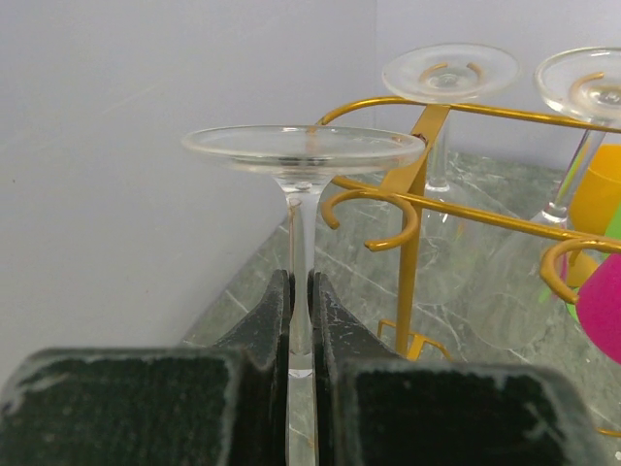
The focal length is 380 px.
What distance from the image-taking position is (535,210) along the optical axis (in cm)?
60.9

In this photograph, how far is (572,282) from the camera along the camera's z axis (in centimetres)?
49.3

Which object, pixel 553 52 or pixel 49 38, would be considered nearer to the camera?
pixel 49 38

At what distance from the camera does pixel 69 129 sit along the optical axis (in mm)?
301

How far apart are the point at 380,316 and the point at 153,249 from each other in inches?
11.40

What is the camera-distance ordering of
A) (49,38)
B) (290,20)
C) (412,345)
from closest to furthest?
(49,38) < (412,345) < (290,20)

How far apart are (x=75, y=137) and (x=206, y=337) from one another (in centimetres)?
29.3

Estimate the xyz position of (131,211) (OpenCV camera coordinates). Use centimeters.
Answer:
(-17.8, -2.4, 37.8)

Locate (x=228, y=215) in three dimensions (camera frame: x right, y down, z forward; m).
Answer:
(-0.111, -0.028, 0.521)

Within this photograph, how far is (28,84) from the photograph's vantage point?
0.875ft

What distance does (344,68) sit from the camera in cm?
68.3

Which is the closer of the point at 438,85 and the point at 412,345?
the point at 438,85

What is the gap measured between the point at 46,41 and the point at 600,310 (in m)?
0.420

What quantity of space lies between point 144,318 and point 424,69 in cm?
39.0

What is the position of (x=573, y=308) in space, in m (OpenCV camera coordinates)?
(0.330, 0.091, 0.469)

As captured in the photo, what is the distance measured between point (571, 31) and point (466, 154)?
24.6 centimetres

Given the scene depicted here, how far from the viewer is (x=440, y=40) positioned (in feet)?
2.221

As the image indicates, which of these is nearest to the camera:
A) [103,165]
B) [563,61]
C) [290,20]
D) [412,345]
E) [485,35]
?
[563,61]

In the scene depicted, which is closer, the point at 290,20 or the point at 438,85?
the point at 438,85

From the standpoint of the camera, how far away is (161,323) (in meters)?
0.463

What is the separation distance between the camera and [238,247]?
56.2 centimetres

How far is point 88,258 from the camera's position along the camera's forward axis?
1.146 ft

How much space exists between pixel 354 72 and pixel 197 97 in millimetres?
411
